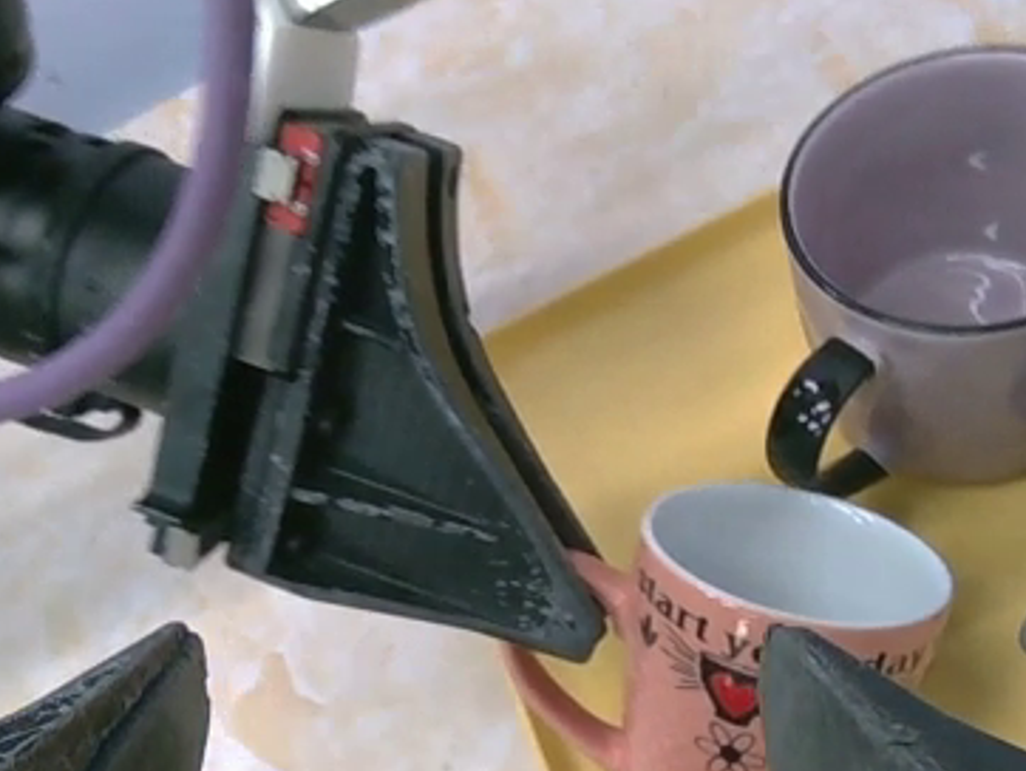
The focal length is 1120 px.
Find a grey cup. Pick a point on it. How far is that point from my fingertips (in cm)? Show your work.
Where the fingertips would meet: pixel (487, 645), depth ≈ 14.9 cm
Grey cup: pixel (965, 199), depth ≈ 31.7 cm
Forward = object depth - fingertip depth = 31.7 - 14.9 = 16.8 cm
Right of the fingertips ≈ 13.3 cm
Down from the fingertips ≈ -10.5 cm
Straight-line distance = √(forward² + right² + down²) = √(16.8² + 13.3² + (-10.5)²) = 23.9 cm
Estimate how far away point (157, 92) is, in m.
0.59
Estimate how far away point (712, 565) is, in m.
0.26
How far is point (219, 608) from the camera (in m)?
0.39
